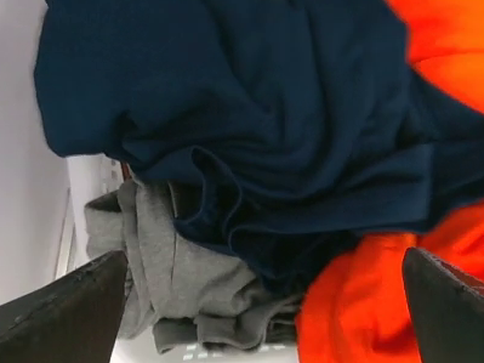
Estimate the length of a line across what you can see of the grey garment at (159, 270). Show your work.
Actual size ≈ 13.1 cm
Edge pixels: (87, 204), (245, 348)
Size in the image = √((245 - 87)² + (348 - 204)²) = 214 px
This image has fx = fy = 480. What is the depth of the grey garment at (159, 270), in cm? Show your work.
Distance from the camera = focal length · actual size / size in the image = 480 · 13.1 / 214 = 29.4 cm
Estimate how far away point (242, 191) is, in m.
0.272
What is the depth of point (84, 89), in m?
0.255
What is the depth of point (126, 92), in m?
0.255
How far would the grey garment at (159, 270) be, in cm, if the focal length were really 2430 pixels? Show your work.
Distance from the camera = focal length · actual size / size in the image = 2430 · 13.1 / 214 = 148.8 cm
